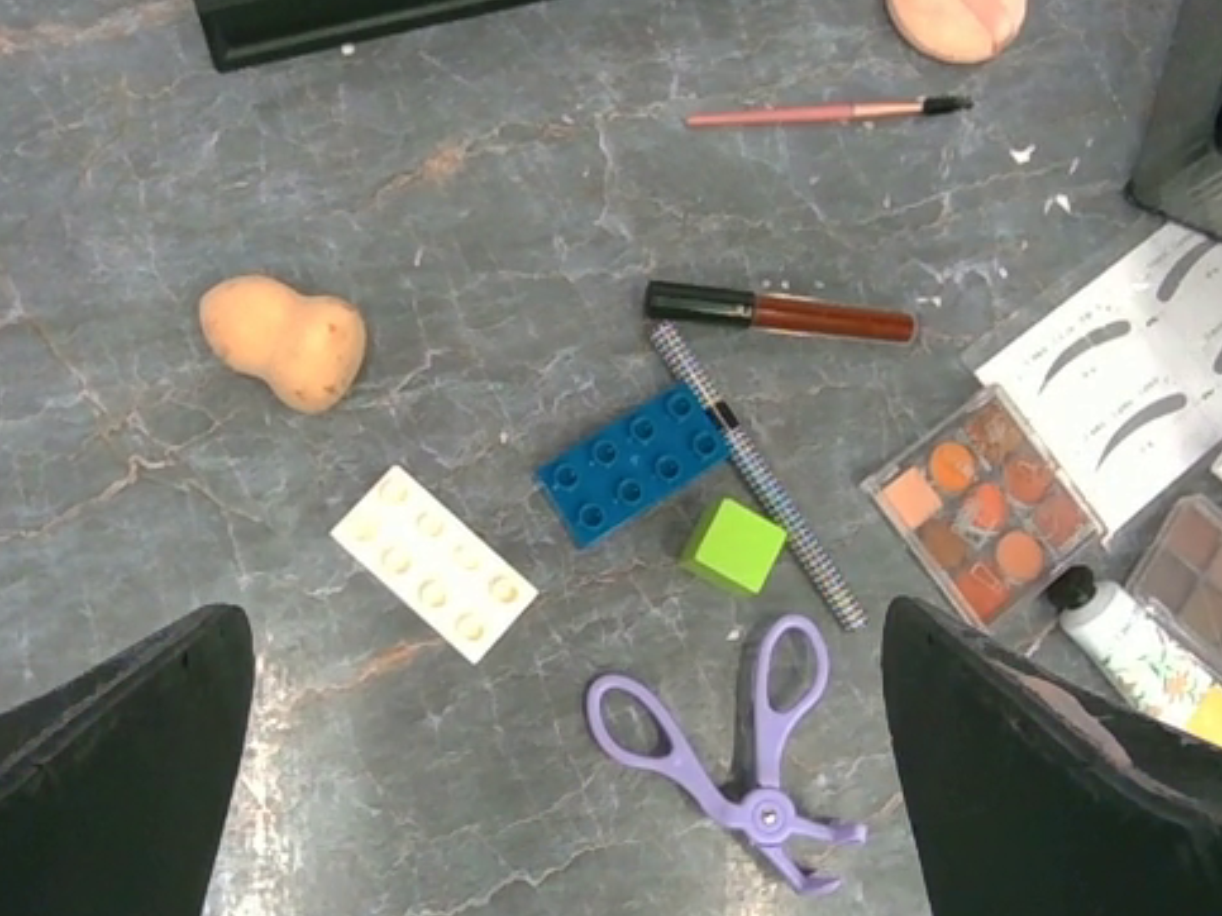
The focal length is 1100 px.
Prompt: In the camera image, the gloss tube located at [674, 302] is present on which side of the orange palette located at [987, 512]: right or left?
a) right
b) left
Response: b

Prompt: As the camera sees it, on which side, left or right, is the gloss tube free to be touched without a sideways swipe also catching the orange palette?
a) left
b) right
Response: a

